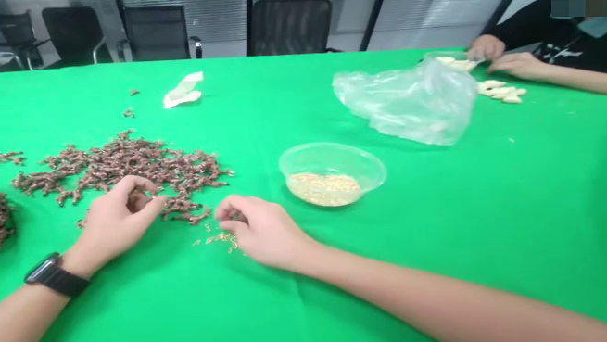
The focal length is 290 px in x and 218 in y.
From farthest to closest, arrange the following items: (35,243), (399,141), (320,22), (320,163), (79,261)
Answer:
1. (320,22)
2. (399,141)
3. (320,163)
4. (35,243)
5. (79,261)

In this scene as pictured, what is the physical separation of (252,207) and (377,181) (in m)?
0.192

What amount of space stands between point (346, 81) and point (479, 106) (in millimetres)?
333

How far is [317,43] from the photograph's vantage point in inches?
64.60

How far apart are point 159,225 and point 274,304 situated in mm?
189

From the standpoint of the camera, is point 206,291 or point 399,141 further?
point 399,141

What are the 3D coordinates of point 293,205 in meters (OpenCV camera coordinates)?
(-0.015, 0.066, 0.434)

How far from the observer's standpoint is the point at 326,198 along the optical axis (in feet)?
1.467

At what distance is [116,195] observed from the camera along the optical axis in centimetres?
30.1

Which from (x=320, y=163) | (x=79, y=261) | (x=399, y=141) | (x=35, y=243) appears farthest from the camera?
(x=399, y=141)

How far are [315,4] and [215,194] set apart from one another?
1.696 m

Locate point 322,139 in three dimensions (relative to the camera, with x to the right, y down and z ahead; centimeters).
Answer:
(3.3, -8.4, 62.4)

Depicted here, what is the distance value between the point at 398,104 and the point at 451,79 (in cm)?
11.9

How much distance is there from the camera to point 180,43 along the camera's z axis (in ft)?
6.957

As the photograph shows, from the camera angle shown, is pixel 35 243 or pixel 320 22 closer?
pixel 35 243

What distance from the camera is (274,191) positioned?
45.4 cm

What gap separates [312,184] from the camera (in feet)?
1.529

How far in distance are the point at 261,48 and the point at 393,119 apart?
1.287m

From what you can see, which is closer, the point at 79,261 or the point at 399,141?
the point at 79,261

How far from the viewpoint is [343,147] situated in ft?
1.493

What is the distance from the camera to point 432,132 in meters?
0.620

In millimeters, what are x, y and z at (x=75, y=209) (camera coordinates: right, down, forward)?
(-332, 80, 363)

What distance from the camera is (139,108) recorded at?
654mm
